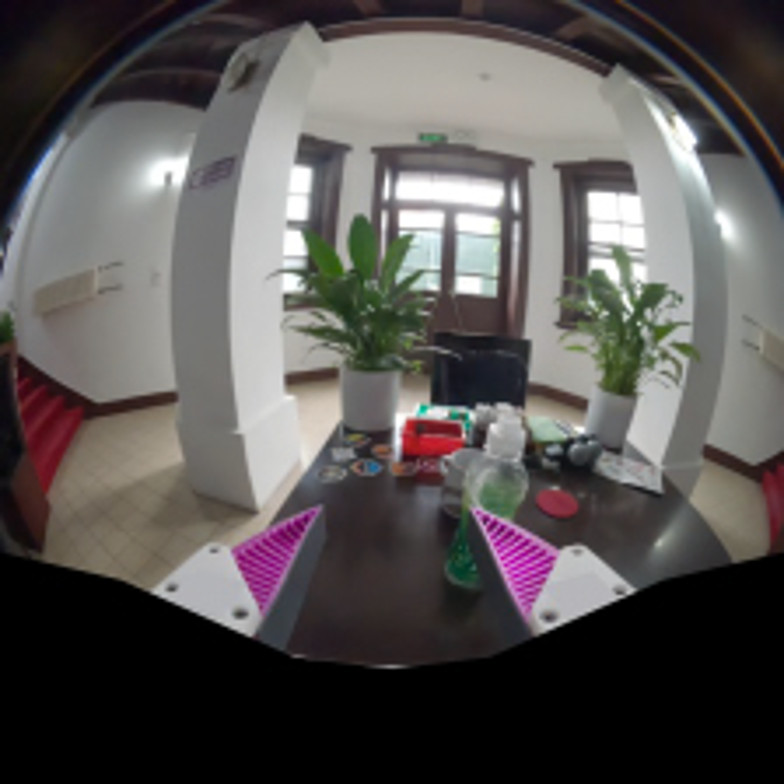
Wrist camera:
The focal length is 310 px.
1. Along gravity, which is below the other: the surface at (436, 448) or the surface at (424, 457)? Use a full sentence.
Of the surface at (436, 448) and the surface at (424, 457), the surface at (424, 457) is lower.
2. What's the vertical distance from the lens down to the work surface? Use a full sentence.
The lens's height over the work surface is 34.5 cm.
